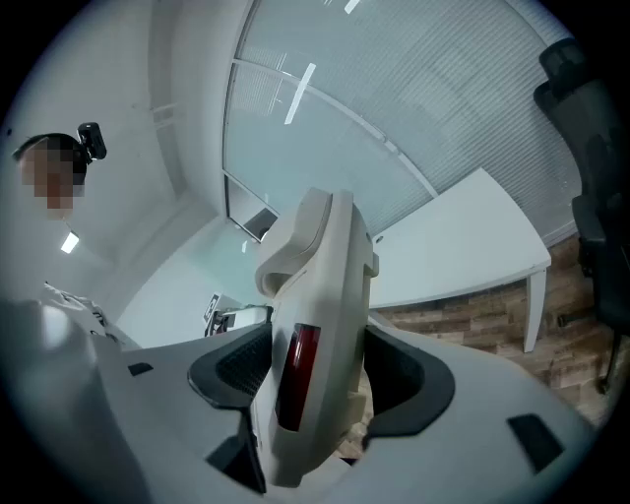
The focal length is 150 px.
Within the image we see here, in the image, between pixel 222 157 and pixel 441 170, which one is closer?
pixel 441 170

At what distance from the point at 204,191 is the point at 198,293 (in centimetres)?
142.8

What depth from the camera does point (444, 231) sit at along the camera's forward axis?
444 millimetres

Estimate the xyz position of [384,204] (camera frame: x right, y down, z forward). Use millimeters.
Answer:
(419, -280, 832)

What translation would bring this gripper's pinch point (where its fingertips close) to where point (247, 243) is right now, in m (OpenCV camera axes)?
(-0.957, -0.149, 1.906)

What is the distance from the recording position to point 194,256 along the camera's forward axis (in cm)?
167.4

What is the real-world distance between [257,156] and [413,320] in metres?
1.744

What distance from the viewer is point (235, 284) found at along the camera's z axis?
178.6 cm

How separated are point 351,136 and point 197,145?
167.8cm

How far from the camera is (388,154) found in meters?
0.630

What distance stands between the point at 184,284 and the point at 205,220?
0.960 m

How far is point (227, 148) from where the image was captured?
3.479ft

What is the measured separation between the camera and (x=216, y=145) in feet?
3.522

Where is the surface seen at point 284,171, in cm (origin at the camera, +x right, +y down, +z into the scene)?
(-22.1, -57.8, 100.7)

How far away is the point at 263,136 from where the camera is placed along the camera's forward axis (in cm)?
86.2

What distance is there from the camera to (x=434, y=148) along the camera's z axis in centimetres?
49.9

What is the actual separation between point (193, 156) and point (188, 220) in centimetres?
91.6

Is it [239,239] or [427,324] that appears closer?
[427,324]

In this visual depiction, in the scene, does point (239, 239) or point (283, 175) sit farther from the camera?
point (239, 239)

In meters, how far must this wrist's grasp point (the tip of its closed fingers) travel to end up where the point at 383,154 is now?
0.844

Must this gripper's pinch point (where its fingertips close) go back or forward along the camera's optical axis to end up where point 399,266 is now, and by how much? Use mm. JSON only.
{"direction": "forward", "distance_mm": 464}

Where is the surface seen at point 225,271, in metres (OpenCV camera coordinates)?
(-1.180, 0.276, 1.787)

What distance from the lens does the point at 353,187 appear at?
85.6 cm

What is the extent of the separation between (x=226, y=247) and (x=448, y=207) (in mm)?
2265

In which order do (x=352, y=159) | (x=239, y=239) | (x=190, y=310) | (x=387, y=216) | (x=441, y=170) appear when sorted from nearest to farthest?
(x=441, y=170) → (x=352, y=159) → (x=387, y=216) → (x=190, y=310) → (x=239, y=239)

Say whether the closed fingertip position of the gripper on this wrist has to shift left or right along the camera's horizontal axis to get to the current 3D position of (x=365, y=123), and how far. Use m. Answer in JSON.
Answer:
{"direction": "right", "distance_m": 0.254}

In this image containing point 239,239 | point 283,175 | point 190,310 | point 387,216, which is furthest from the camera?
point 239,239
